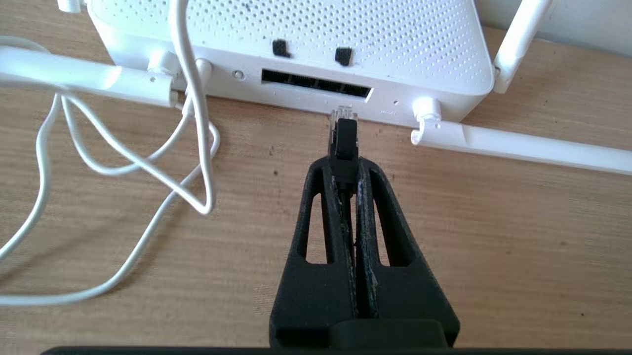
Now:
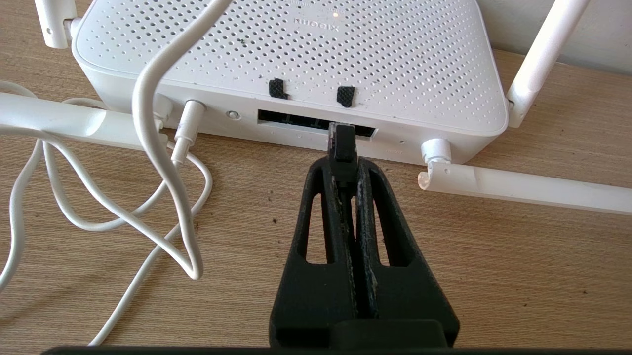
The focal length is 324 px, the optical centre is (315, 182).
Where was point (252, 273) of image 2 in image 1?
[256, 218]
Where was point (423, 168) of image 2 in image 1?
[415, 128]
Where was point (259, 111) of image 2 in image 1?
[263, 71]
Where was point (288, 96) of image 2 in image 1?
[290, 55]
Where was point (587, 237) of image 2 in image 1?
[567, 195]
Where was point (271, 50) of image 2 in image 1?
[274, 14]
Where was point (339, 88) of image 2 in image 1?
[338, 49]
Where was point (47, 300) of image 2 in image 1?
[68, 236]
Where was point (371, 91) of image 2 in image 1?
[366, 53]
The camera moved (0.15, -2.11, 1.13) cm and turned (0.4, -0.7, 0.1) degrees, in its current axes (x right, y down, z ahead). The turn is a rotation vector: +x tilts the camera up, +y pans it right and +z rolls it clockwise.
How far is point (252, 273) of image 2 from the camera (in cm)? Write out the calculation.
Same point in image 1: (256, 218)
Lens distortion: small
With the camera's turn undone = (256, 218) rotated by (-0.4, 0.7, -0.1) degrees = (260, 220)
Shift in y = 220 - 273 = -53 px
Pixels from centre = 220 - 182 = 38 px
Depth = (focal length · move down - pixels from centre · move ahead) / shift = (324 · (-2.11) - 38 · 1.13) / (-53) = (-683.64 - 42.94) / (-53) = -726.58 / (-53) = 13.7 cm
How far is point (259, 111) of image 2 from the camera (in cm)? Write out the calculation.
Same point in image 1: (263, 71)
Lens distortion: small
With the camera's turn undone = (263, 71) rotated by (-0.4, 0.7, -0.1) degrees = (267, 74)
Shift in y = 74 - 111 = -37 px
Pixels from centre = 74 - 182 = -108 px
Depth = (focal length · move down - pixels from centre · move ahead) / shift = (324 · (-2.11) - (-108) · 1.13) / (-37) = (-683.64 - (-122.04)) / (-37) = -561.6 / (-37) = 15.2 cm
